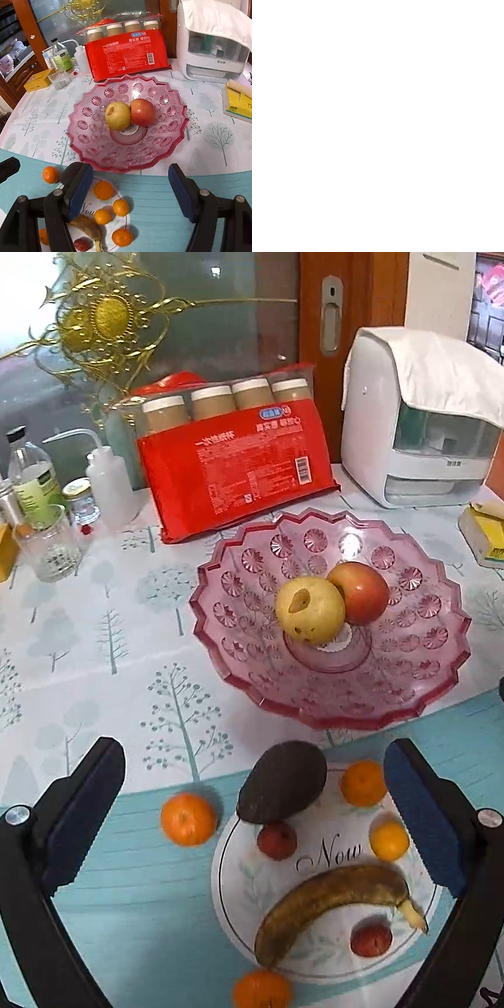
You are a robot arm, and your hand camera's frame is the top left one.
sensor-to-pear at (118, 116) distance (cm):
30
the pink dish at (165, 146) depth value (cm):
25
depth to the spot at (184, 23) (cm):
25
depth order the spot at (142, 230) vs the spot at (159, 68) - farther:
spot at (159, 68)
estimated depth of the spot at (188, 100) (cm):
37
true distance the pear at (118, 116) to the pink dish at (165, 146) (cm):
12
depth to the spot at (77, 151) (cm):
26
